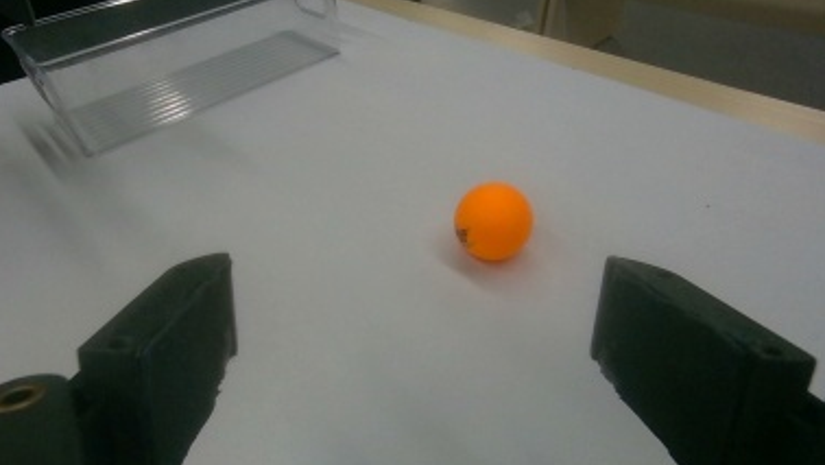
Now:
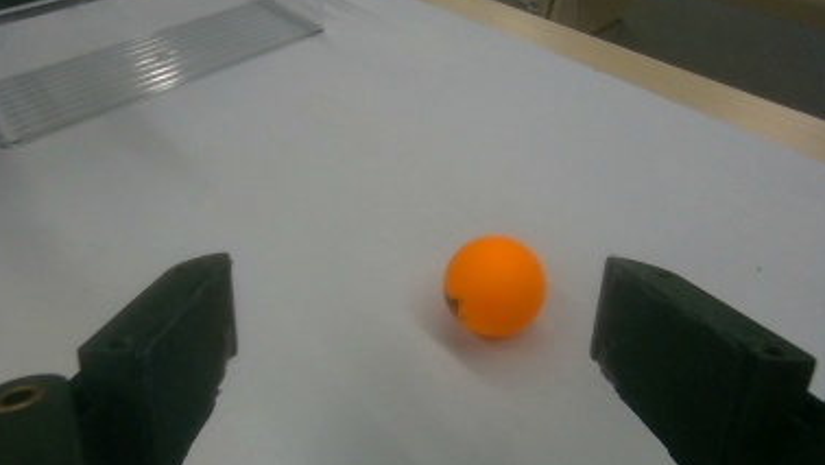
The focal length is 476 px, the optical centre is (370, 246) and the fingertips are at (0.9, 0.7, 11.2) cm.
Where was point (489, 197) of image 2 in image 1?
[490, 169]
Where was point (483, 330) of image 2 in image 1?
[485, 255]
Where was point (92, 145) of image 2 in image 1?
[160, 151]
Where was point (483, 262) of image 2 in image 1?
[485, 201]
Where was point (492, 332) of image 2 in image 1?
[492, 256]
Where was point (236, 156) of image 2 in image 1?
[278, 151]
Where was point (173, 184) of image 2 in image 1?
[229, 175]
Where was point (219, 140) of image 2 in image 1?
[263, 141]
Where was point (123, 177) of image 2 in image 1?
[188, 173]
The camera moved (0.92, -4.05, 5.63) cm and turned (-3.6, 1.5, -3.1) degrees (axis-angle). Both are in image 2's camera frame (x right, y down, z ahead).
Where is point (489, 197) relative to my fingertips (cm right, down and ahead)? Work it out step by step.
Same point in image 1: (490, 169)
Lens distortion: small
Without the rotation = (490, 169) rotated by (3.6, -1.5, 3.1) degrees = (483, 145)
Parallax in y = 145 - 197 = -52 px
Pixels from centre = 145 - 246 = -101 px
Depth = (focal length × move down - pixels from centre × move ahead) / parallax = (476 × (-4.05) - (-101) × 5.63) / (-52) = (-1927.8 - (-568.63)) / (-52) = -1359.17 / (-52) = 26.1 cm
Right of the camera = (x - centre x) × depth / focal length = (489 - 370) × 26.1 / 476 = 6.5 cm
Down from the camera = (y - centre y) × depth / focal length = (197 - 246) × 26.1 / 476 = -2.7 cm
From the fingertips = (right, down, depth) - fingertips = (6.5, -2.7, 26.1) - (0.9, 0.7, 11.2) = (5.6, -3.4, 14.9) cm
Between the fingers? no
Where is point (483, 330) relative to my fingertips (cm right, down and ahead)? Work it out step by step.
Same point in image 1: (485, 255)
Lens distortion: small
Without the rotation = (485, 255) rotated by (3.6, -1.5, 3.1) degrees = (472, 231)
Parallax in y = 231 - 330 = -99 px
Pixels from centre = 231 - 246 = -15 px
Depth = (focal length × move down - pixels from centre × move ahead) / parallax = (476 × (-4.05) - (-15) × 5.63) / (-99) = (-1927.8 - (-84.45)) / (-99) = -1843.35 / (-99) = 18.6 cm
Right of the camera = (x - centre x) × depth / focal length = (483 - 370) × 18.6 / 476 = 4.4 cm
Down from the camera = (y - centre y) × depth / focal length = (330 - 246) × 18.6 / 476 = 3.3 cm
From the fingertips = (right, down, depth) - fingertips = (4.4, 3.3, 18.6) - (0.9, 0.7, 11.2) = (3.5, 2.6, 7.4) cm
Between the fingers? no
